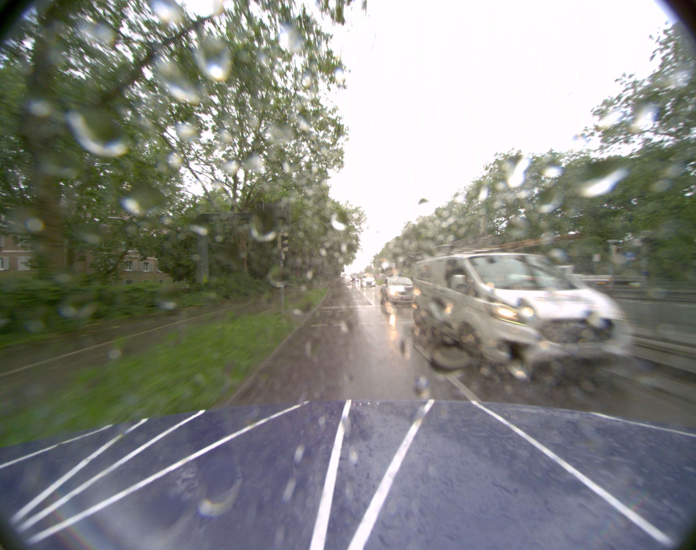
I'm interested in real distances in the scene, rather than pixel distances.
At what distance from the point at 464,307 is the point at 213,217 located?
12.8 m

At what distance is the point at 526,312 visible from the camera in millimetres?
3331

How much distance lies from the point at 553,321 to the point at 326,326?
6.04 m

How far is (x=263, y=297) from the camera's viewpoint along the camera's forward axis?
56.6 ft

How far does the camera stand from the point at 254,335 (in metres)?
5.42

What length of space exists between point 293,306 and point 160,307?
507 cm

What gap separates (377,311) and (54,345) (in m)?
9.48

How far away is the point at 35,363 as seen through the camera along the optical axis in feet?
14.4

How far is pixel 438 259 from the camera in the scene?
6.84m

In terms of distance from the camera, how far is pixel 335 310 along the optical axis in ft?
37.8

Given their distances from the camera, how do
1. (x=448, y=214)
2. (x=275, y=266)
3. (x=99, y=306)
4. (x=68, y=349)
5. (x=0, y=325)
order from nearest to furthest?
1. (x=68, y=349)
2. (x=0, y=325)
3. (x=99, y=306)
4. (x=275, y=266)
5. (x=448, y=214)

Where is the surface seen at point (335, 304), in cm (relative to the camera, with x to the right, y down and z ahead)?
(-78, 154, 1423)

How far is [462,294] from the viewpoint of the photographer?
4135mm

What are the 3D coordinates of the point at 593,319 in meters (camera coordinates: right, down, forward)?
(3.17, 0.54, 3.17)

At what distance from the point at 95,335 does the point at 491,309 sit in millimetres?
9106

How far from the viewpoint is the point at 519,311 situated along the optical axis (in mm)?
3365

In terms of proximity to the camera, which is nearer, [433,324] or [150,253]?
[433,324]

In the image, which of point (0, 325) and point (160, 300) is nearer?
point (0, 325)

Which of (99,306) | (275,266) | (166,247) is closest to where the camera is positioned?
(99,306)

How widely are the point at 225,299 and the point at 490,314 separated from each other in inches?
544

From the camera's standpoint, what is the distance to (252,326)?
6.62 meters

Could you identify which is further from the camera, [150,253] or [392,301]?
[150,253]

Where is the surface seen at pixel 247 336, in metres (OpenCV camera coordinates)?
(-2.19, 1.25, 5.26)
